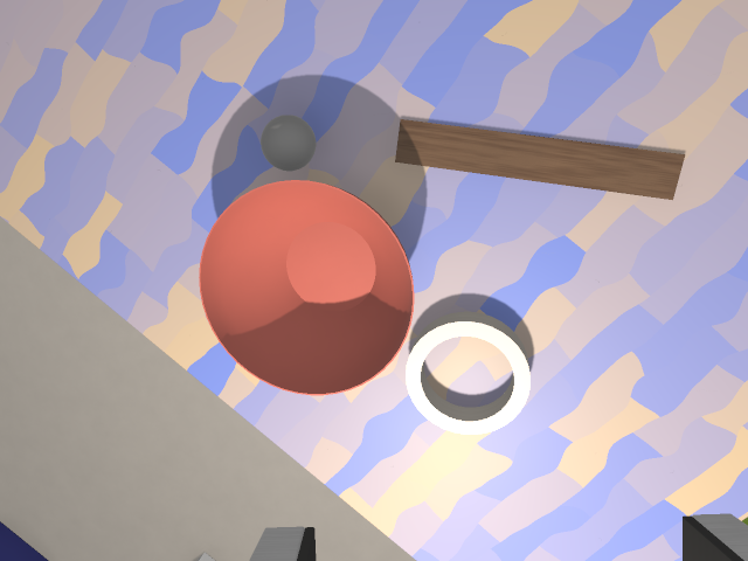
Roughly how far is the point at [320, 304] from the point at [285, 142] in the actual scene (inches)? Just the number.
5.7
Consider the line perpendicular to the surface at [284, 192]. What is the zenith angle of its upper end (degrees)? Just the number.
66
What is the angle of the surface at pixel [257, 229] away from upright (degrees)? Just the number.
33
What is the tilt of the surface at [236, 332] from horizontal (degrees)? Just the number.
70
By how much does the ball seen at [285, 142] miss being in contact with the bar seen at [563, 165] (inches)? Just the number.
2.5
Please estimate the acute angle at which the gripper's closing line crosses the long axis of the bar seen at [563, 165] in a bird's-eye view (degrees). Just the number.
9
